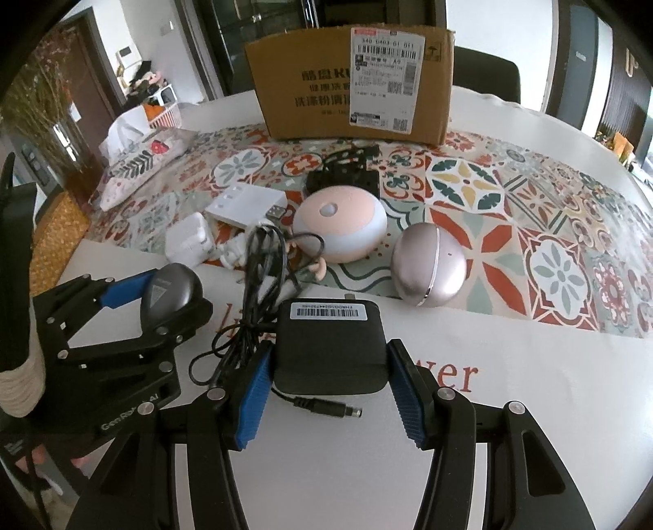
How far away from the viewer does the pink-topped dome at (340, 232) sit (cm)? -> 16.5 centimeters
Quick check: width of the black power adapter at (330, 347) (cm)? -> 4.8 centimeters
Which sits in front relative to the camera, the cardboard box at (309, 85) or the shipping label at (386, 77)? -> the shipping label
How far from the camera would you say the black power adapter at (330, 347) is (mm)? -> 106 millimeters
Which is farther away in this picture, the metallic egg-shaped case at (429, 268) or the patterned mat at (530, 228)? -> the patterned mat
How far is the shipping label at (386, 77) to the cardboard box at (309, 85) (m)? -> 0.090 meters
